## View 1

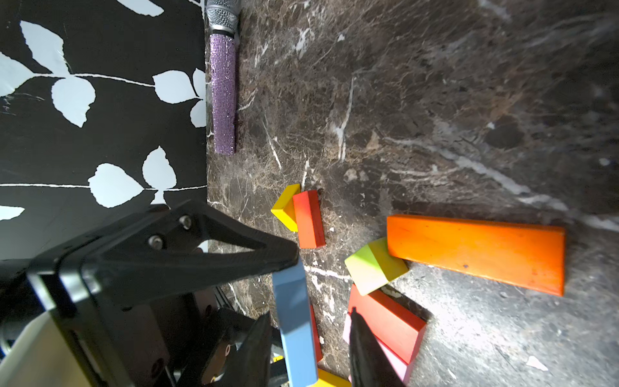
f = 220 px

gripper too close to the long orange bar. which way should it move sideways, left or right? left
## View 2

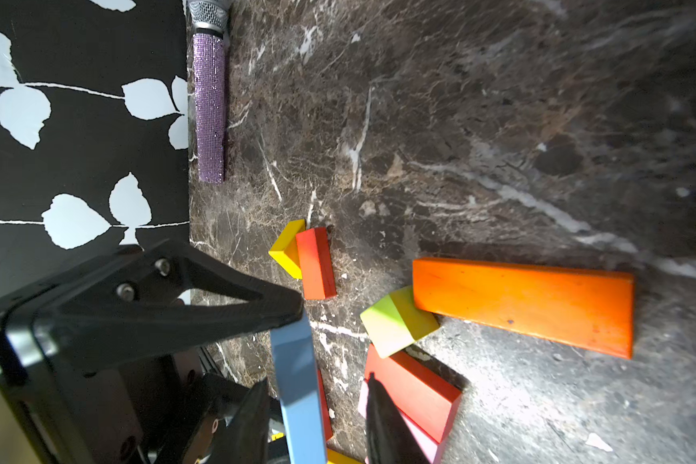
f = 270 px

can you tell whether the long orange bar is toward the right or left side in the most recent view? right
